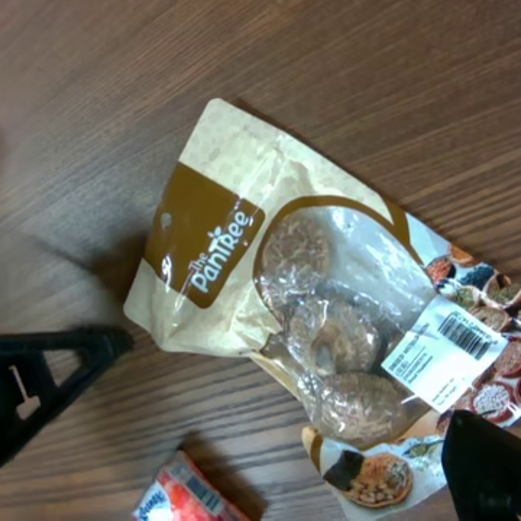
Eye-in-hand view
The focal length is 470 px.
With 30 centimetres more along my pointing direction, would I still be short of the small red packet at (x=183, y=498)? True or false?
false

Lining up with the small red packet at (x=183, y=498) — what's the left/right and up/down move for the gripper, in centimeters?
left 2.4 centimetres, down 19.9 centimetres

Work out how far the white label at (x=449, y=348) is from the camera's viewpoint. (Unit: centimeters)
~23.6 centimetres

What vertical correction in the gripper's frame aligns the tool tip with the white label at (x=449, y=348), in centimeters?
down 6.7 centimetres

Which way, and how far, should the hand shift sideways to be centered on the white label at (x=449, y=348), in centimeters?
right 11.6 centimetres

